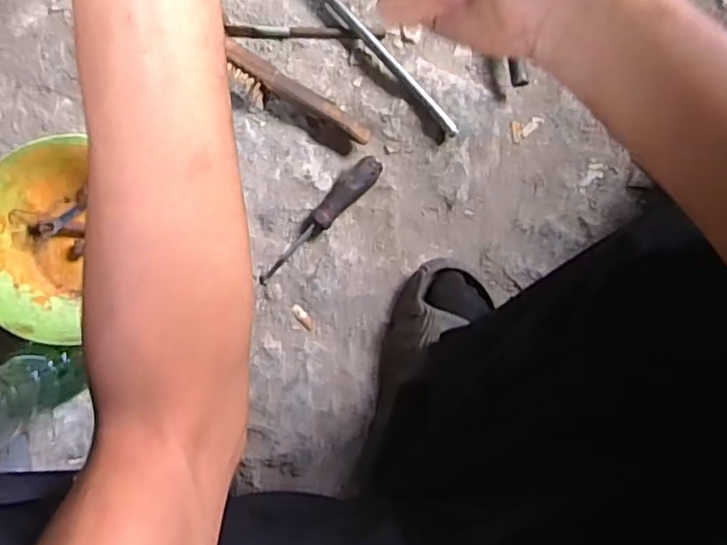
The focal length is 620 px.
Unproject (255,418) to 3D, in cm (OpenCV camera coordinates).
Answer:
(-11.4, 15.1, 66.2)

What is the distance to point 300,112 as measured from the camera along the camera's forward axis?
26.38 inches

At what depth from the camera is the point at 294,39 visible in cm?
67.2

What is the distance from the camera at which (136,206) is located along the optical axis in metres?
0.27

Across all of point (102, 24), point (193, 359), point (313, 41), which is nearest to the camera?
point (102, 24)

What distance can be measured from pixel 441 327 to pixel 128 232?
425 millimetres

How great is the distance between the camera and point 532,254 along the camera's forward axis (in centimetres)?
72.3

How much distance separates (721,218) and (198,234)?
0.773 ft

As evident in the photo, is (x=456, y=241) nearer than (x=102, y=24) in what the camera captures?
No

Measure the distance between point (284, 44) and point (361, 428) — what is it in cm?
42.8

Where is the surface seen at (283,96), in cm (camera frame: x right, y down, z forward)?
(-8.7, -19.0, 65.3)

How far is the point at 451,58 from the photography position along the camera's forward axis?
706 millimetres

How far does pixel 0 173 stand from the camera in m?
0.58

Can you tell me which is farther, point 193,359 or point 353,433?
point 353,433

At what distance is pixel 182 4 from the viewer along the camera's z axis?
24.7cm

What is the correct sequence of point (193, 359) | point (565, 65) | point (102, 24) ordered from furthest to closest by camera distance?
point (193, 359) → point (565, 65) → point (102, 24)

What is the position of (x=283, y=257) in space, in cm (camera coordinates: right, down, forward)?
(-8.8, -1.7, 68.0)

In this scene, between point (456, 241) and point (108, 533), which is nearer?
point (108, 533)

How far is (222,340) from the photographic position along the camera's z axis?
30.7 centimetres

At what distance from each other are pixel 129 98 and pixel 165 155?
2.8cm

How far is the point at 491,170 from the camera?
28.58 inches

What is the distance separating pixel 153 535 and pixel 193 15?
0.22 metres

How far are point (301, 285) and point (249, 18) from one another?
30.2cm
